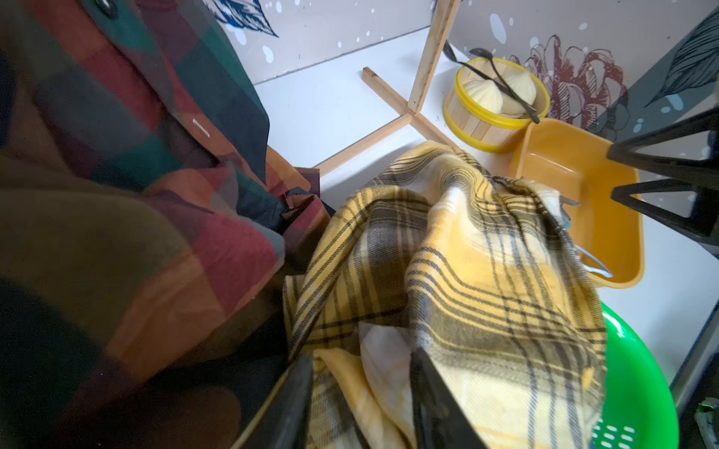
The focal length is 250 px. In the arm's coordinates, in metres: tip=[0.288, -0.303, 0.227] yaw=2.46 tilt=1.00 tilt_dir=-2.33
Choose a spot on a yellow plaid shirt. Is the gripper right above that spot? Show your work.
Yellow plaid shirt: pixel (467, 253)
Spot straight below the gripper: (348, 366)
Gap right in the picture ≈ 0.082 m
Gap up in the picture ≈ 0.065 m
Picture right, in the arm's axes = (cos(yaw), sin(yaw)) = (cos(2.46), sin(2.46)) = (-0.777, 0.630)
Picture up, in the arm's axes = (-sin(yaw), cos(yaw)) = (-0.630, -0.777)
Move = gap right * picture right + gap up * picture up = 0.082 * (-0.777, 0.630) + 0.065 * (-0.630, -0.777) = (-0.105, 0.001) m
New position = tip + move = (0.288, -0.303) + (-0.105, 0.001) = (0.183, -0.302) m
Distance to move = sqrt((-0.105)^2 + 0.001^2) = 0.105 m
Lined up (within 0.02 m)? 0.105 >= 0.02, so no
